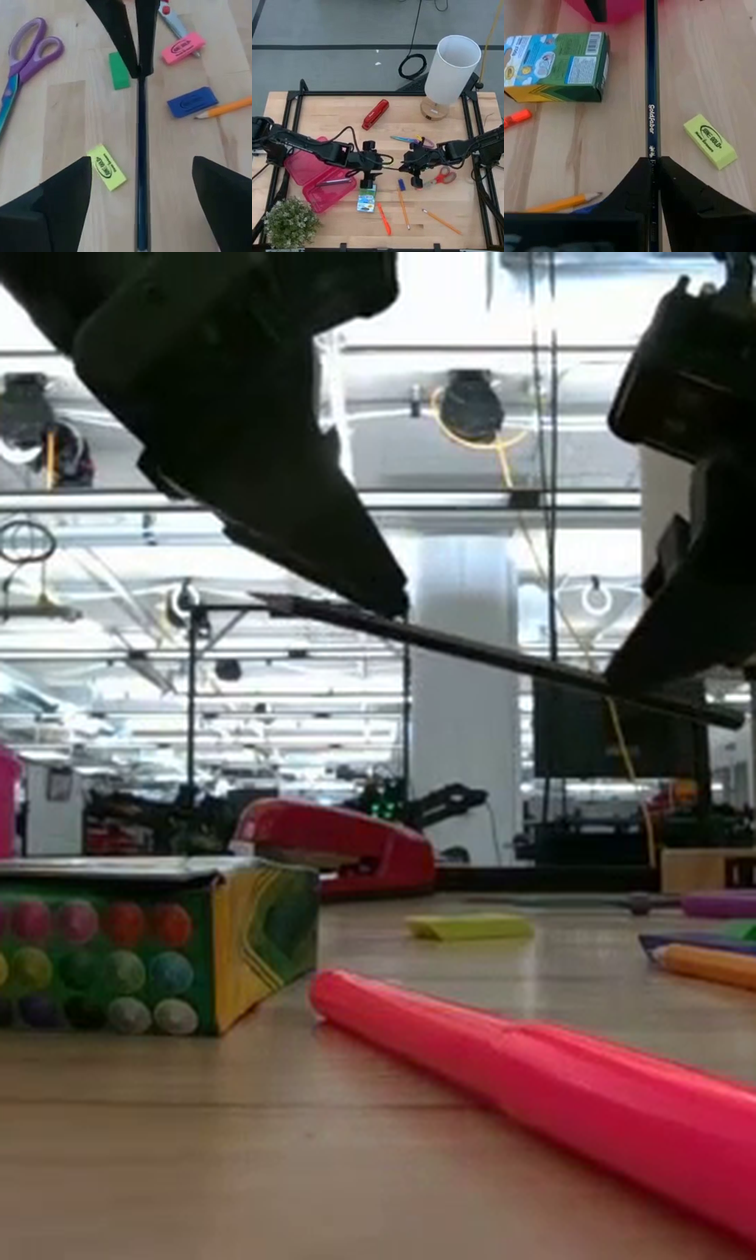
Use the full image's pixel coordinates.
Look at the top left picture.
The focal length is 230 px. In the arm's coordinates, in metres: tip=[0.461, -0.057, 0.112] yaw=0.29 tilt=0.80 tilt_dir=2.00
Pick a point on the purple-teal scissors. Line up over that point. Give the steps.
Purple-teal scissors: pixel (17, 80)
Where the gripper would land: (152, 200)
Offset right in the picture ≈ -0.159 m
Offset up in the picture ≈ 0.145 m
Picture right, in the arm's axes = (cos(yaw), sin(yaw)) = (cos(0.29), sin(0.29)) = (0.958, 0.286)
Picture up, in the arm's axes = (-sin(yaw), cos(yaw)) = (-0.286, 0.958)
Move = offset right × picture right + offset up × picture up = -0.159 × (0.958, 0.286) + 0.145 × (-0.286, 0.958) = (-0.194, 0.093) m
Target = tip + move = (0.461, -0.057) + (-0.194, 0.093) = (0.267, 0.036) m
Length of the move = √((-0.194)² + 0.093²) = 0.215 m
Lined up before the move (within 0.02 m)? 0.215 ≥ 0.02, so no
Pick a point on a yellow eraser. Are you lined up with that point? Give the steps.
Yellow eraser: pixel (106, 167)
Where the gripper would land: (152, 200)
Offset right in the picture ≈ -0.044 m
Offset up in the picture ≈ 0.032 m
Picture right, in the arm's axes = (cos(yaw), sin(yaw)) = (cos(0.29), sin(0.29)) = (0.958, 0.286)
Picture up, in the arm's axes = (-sin(yaw), cos(yaw)) = (-0.286, 0.958)
Move = offset right × picture right + offset up × picture up = -0.044 × (0.958, 0.286) + 0.032 × (-0.286, 0.958) = (-0.051, 0.018) m
Target = tip + move = (0.461, -0.057) + (-0.051, 0.018) = (0.410, -0.039) m
Length of the move = √((-0.051)² + 0.018²) = 0.054 m
Lined up (within 0.02 m)? 0.054 ≥ 0.02, so no
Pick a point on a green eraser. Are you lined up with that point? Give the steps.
Green eraser: pixel (119, 70)
Where the gripper would land: (152, 200)
Offset right in the picture ≈ -0.031 m
Offset up in the picture ≈ 0.146 m
Picture right, in the arm's axes = (cos(yaw), sin(yaw)) = (cos(0.29), sin(0.29)) = (0.958, 0.286)
Picture up, in the arm's axes = (-sin(yaw), cos(yaw)) = (-0.286, 0.958)
Move = offset right × picture right + offset up × picture up = -0.031 × (0.958, 0.286) + 0.146 × (-0.286, 0.958) = (-0.071, 0.131) m
Target = tip + move = (0.461, -0.057) + (-0.071, 0.131) = (0.390, 0.074) m
Length of the move = √((-0.071)² + 0.131²) = 0.149 m
Lined up (within 0.02 m)? 0.149 ≥ 0.02, so no
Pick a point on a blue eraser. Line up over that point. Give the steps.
Blue eraser: pixel (192, 101)
Where the gripper would land: (152, 200)
Offset right in the picture ≈ 0.047 m
Offset up in the picture ≈ 0.095 m
Picture right, in the arm's axes = (cos(yaw), sin(yaw)) = (cos(0.29), sin(0.29)) = (0.958, 0.286)
Picture up, in the arm's axes = (-sin(yaw), cos(yaw)) = (-0.286, 0.958)
Move = offset right × picture right + offset up × picture up = 0.047 × (0.958, 0.286) + 0.095 × (-0.286, 0.958) = (0.018, 0.104) m
Target = tip + move = (0.461, -0.057) + (0.018, 0.104) = (0.479, 0.047) m
Length of the move = √(0.018² + 0.104²) = 0.106 m
Lined up before the move (within 0.02 m)? 0.106 ≥ 0.02, so no
